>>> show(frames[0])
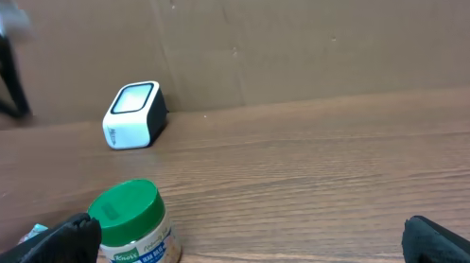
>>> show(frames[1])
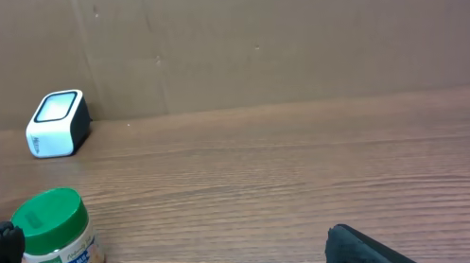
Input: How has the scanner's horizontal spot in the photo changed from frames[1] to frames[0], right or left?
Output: Right
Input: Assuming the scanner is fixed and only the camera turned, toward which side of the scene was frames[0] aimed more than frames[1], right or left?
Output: Left
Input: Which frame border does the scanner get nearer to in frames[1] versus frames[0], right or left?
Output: Left
